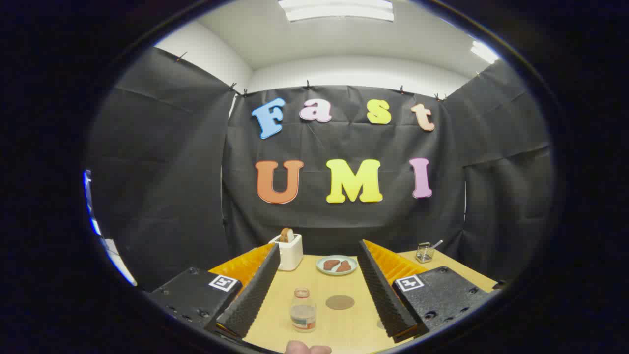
lens-to-plate @ (336, 265) distance (cm)	69
Euclidean distance the point at (275, 108) to the point at (302, 250) (cm)	118
the white toaster @ (289, 250) camera depth (cm)	63
